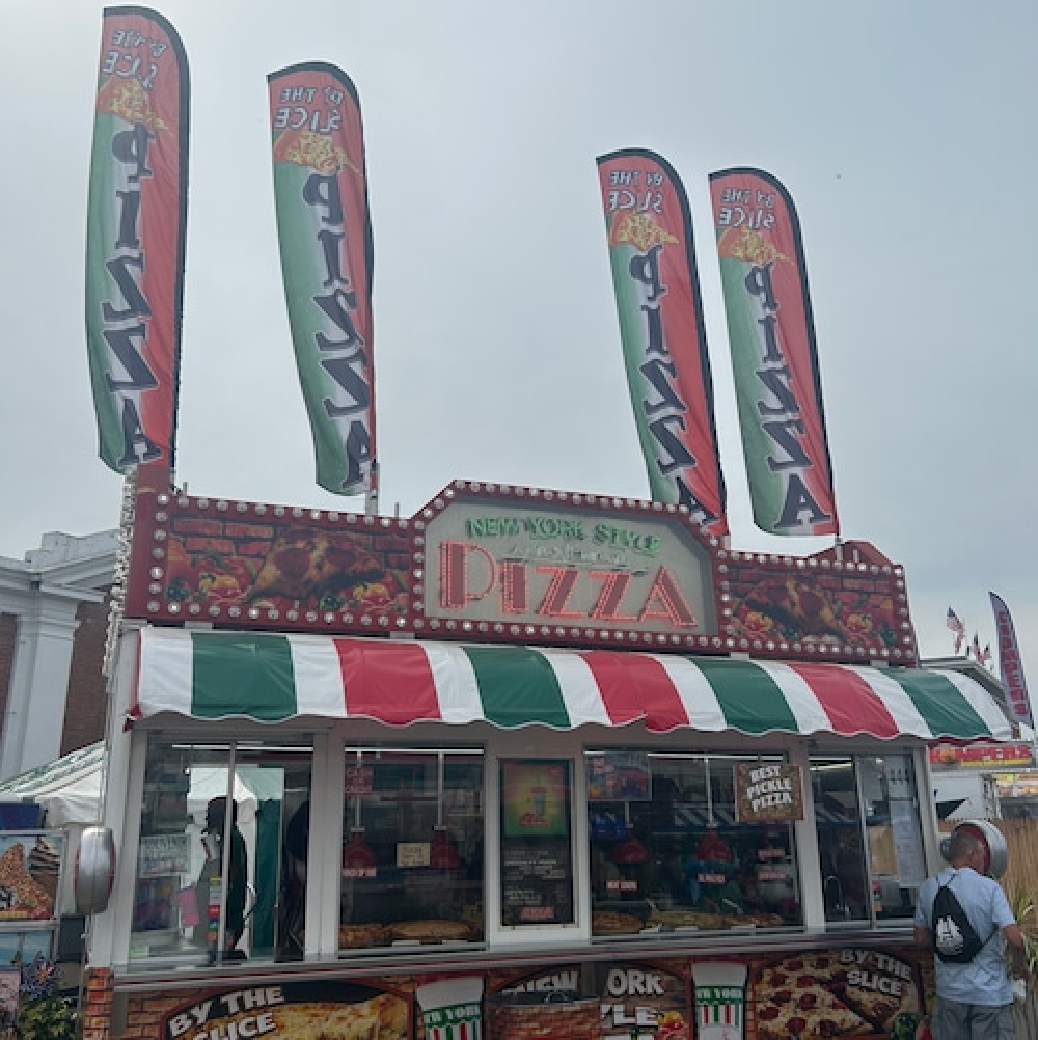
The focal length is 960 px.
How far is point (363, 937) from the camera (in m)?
7.305
